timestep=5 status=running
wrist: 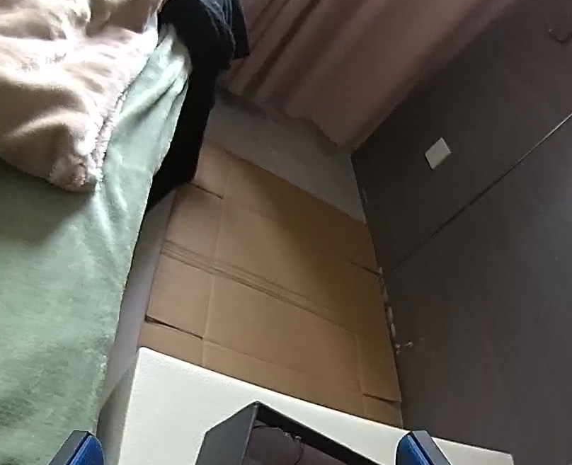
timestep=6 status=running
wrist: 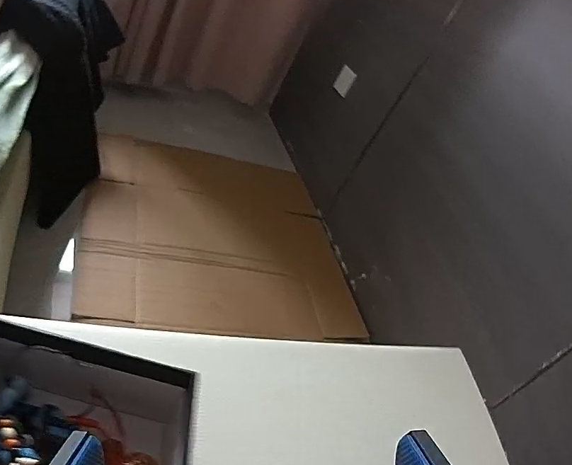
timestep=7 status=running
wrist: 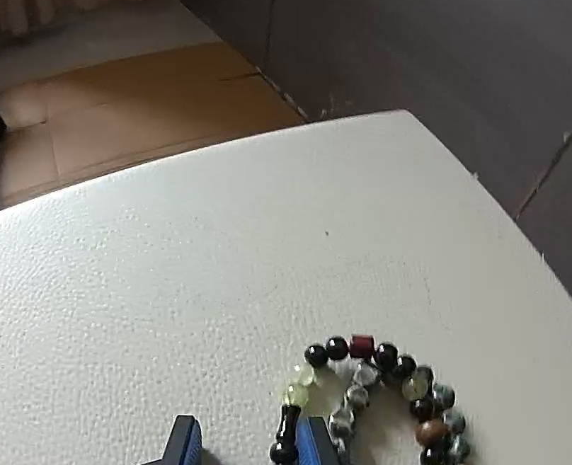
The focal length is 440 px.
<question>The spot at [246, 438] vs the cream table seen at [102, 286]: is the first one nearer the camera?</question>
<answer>Yep</answer>
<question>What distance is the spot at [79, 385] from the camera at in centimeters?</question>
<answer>12.1</answer>
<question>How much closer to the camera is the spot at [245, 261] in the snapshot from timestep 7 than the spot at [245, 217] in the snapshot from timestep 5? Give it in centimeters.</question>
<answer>100.8</answer>
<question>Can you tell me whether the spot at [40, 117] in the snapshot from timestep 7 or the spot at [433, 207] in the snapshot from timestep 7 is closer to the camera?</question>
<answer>spot at [433, 207] in the snapshot from timestep 7</answer>
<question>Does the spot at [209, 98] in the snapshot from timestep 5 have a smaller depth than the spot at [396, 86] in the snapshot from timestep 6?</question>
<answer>Yep</answer>
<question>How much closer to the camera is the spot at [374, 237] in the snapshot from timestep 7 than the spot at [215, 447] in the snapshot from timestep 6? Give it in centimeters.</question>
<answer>5.1</answer>
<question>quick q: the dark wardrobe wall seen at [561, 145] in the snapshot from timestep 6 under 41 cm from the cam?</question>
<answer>Nope</answer>
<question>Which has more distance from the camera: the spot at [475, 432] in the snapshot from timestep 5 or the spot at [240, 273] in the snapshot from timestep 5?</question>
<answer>spot at [240, 273] in the snapshot from timestep 5</answer>
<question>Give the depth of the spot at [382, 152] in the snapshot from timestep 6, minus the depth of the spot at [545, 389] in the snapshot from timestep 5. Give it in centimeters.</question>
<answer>39.2</answer>
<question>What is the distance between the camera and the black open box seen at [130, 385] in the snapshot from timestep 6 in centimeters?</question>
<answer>19.5</answer>
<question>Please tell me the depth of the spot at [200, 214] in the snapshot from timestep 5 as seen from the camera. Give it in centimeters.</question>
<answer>107.9</answer>
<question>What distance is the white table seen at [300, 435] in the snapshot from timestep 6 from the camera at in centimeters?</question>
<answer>26.1</answer>
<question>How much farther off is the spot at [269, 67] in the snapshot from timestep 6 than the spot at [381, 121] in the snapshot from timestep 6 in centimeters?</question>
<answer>43.2</answer>
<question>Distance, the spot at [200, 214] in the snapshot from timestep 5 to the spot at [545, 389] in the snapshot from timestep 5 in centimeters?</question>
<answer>89.2</answer>
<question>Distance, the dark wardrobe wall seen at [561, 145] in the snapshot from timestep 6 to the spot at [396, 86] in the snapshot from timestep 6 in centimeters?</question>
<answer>53.2</answer>
